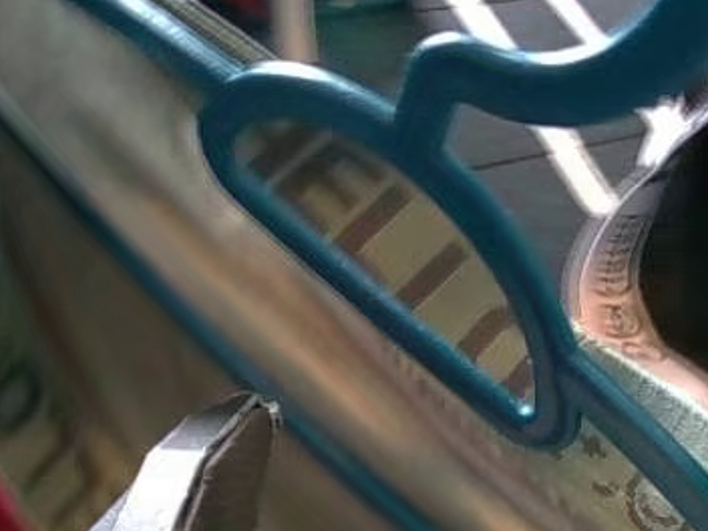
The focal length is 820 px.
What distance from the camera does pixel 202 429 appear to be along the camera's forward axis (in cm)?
9.1

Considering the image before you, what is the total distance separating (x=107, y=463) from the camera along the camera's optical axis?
0.621ft

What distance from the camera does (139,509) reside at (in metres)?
0.080

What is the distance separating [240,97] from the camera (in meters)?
0.114

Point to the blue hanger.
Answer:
(419,216)

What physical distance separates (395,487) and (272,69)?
0.077m

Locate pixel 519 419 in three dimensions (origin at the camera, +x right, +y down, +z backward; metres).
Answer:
(0.025, 0.023, -0.122)

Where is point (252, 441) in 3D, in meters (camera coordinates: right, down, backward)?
(-0.011, 0.020, -0.095)

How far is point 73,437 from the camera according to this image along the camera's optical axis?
7.70 inches

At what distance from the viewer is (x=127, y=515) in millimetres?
80

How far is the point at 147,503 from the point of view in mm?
80

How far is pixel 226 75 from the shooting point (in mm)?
115
